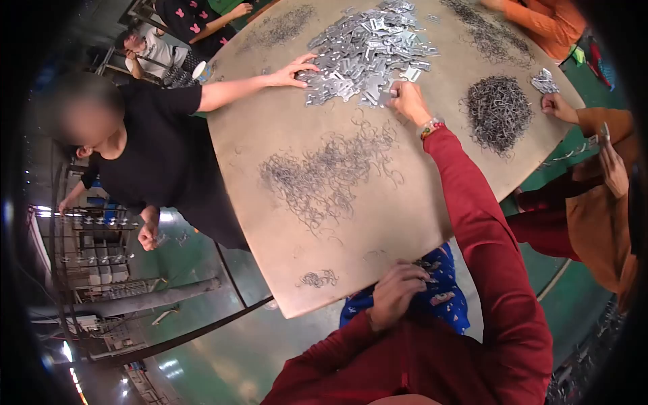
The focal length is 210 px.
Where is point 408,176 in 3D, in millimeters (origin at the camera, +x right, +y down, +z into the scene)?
(172, -65, 417)

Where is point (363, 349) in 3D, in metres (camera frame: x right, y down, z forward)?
(0.061, 0.250, 0.294)

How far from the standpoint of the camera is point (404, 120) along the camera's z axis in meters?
0.420

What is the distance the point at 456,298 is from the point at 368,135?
48.5 cm

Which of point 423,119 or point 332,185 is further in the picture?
point 332,185

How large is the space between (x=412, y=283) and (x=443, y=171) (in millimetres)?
187

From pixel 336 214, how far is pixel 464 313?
0.445 metres

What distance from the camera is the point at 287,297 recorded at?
0.503 meters

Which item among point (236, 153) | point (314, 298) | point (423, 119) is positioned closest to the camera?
point (423, 119)

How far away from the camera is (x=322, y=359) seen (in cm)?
31.1

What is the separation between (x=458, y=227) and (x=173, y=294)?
1.910 meters

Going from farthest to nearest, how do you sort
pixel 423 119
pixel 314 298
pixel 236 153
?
pixel 236 153 > pixel 314 298 > pixel 423 119

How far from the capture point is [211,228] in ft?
2.536

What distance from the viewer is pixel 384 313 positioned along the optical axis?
285 millimetres

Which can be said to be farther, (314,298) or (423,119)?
(314,298)

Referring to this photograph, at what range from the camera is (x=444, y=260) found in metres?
0.619

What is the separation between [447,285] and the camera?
49.6cm

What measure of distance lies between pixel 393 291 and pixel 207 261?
1828 millimetres

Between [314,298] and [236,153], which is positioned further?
[236,153]

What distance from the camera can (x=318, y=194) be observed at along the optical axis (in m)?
0.488

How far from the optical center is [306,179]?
1.637ft

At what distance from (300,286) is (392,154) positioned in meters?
0.386

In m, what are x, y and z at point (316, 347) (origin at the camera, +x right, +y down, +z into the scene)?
(-0.024, 0.288, 0.350)
